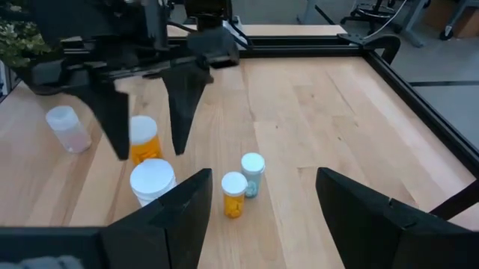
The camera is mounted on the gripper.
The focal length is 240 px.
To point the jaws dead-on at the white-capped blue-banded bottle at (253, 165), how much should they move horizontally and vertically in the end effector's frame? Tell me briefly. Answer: The gripper should go 0.3cm right and 6.6cm down.
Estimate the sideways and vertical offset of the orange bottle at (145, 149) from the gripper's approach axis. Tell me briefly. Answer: Go 12.5cm left and 6.2cm down.
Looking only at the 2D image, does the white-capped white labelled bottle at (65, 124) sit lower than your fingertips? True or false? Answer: False.
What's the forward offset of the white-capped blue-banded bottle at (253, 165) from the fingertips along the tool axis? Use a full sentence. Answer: The approach-axis offset between the TCP and the white-capped blue-banded bottle at (253, 165) is 13.9cm.
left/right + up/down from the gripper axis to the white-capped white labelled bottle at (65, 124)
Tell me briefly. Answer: Go 23.2cm left and 3.7cm down.
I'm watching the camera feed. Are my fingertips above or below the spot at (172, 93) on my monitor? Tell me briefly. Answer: The fingertips appear below the spot at (172, 93) in the image.
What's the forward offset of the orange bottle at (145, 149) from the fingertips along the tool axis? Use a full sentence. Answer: The approach-axis offset between the TCP and the orange bottle at (145, 149) is 17.0cm.
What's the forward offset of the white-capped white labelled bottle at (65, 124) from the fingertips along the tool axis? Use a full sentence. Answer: The approach-axis offset between the TCP and the white-capped white labelled bottle at (65, 124) is 19.2cm.
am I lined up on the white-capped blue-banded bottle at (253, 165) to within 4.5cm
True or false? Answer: False.
